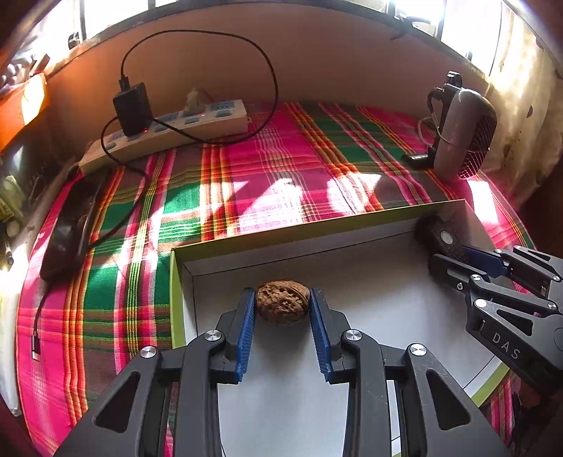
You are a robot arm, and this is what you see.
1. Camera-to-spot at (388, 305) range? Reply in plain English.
In this image, the depth of the spot at (388, 305) is roughly 12.8 cm.
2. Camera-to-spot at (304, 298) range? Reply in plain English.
In this image, the depth of the spot at (304, 298) is roughly 11.0 cm.
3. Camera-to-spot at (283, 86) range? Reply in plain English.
In this image, the depth of the spot at (283, 86) is roughly 31.0 cm.
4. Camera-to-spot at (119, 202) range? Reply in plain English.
In this image, the depth of the spot at (119, 202) is roughly 17.9 cm.
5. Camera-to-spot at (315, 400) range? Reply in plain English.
In this image, the depth of the spot at (315, 400) is roughly 9.5 cm.
